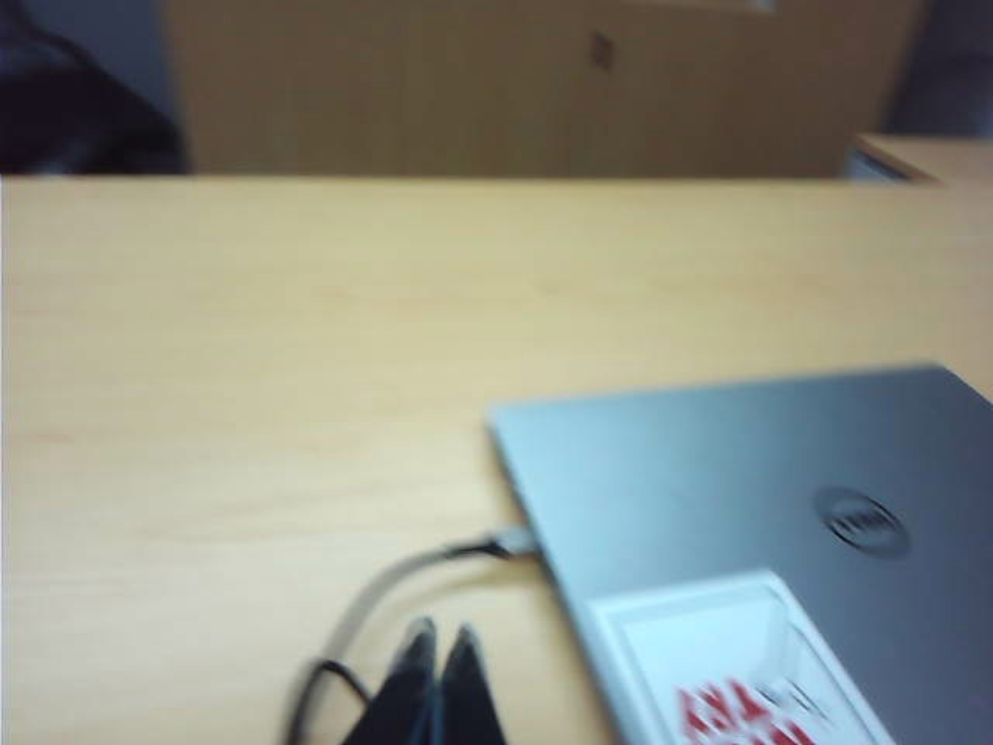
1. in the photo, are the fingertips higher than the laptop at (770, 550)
no
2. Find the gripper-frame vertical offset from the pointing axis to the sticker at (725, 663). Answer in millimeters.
down by 155 millimeters
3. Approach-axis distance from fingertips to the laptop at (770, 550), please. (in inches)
7.3 inches
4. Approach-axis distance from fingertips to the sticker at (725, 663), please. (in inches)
4.9 inches
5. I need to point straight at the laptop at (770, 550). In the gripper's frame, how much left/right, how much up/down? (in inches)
right by 5.1 inches; down by 6.0 inches
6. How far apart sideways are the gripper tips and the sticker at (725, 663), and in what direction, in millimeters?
right by 93 millimeters
